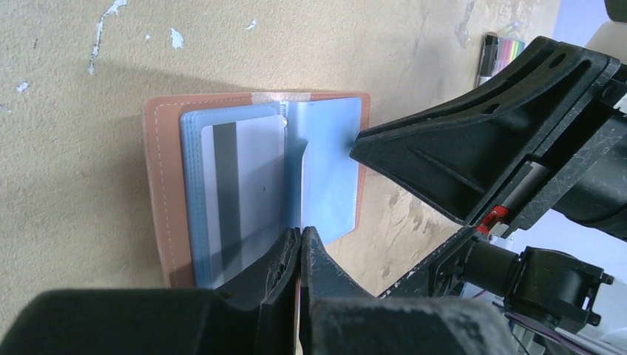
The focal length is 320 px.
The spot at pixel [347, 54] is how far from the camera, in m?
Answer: Close to 0.197 metres.
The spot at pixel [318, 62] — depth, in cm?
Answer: Close to 18.2 centimetres.
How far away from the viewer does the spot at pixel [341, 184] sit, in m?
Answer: The camera is 0.211 metres from the spot at pixel [341, 184].
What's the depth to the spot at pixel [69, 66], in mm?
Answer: Maybe 106 millimetres.
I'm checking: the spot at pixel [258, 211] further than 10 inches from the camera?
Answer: No
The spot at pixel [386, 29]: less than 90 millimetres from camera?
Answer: No
